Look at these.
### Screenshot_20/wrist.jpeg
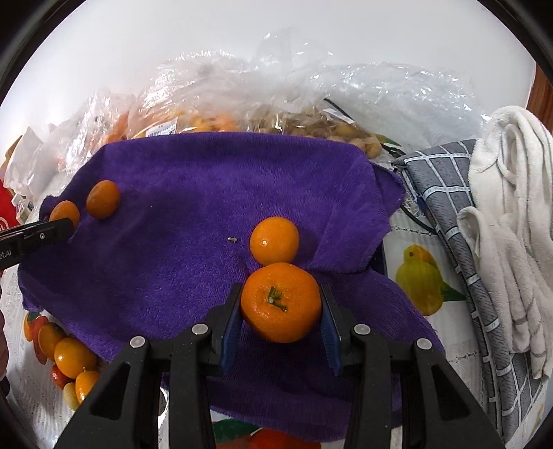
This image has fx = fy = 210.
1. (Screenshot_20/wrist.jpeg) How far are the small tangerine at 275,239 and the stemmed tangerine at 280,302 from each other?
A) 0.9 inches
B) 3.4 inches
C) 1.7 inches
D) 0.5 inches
C
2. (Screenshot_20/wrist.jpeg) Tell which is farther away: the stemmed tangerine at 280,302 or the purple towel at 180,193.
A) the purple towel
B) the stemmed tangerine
A
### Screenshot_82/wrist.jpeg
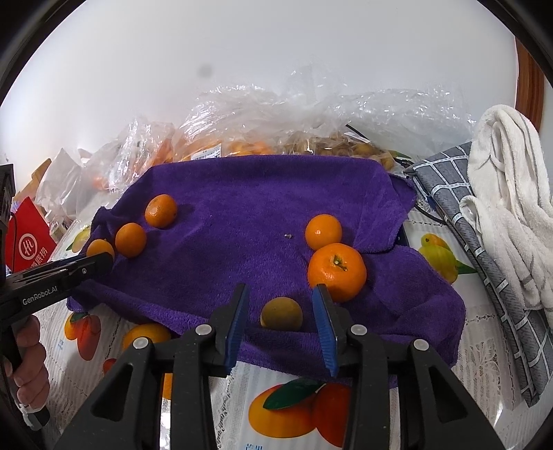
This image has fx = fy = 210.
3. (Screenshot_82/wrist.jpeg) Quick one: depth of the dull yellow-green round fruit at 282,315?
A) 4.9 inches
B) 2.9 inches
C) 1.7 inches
A
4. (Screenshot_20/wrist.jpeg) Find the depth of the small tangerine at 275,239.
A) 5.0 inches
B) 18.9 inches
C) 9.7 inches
A
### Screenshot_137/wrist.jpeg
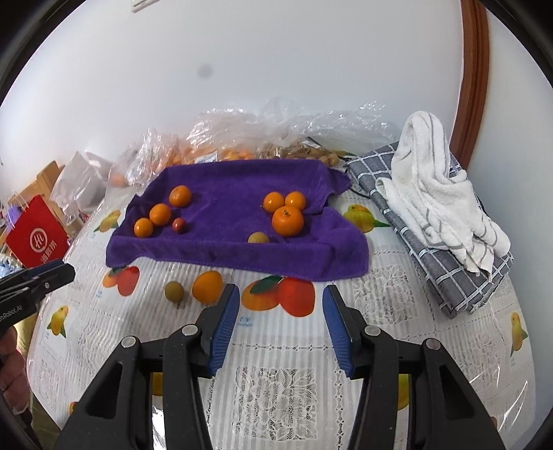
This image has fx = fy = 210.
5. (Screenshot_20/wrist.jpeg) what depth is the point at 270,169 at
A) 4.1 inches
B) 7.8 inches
B
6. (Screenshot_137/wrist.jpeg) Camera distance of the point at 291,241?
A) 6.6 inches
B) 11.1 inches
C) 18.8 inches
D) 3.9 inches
B
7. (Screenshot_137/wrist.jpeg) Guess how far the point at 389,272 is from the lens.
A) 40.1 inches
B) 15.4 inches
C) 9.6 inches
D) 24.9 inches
C
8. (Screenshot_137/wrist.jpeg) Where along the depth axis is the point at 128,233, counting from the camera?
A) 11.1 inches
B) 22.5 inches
A
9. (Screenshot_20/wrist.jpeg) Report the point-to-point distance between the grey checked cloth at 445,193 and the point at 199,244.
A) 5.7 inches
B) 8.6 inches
B
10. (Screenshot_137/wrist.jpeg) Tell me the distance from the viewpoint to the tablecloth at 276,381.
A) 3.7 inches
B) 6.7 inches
B
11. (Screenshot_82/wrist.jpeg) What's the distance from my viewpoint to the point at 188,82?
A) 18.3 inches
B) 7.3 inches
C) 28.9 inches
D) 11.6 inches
D
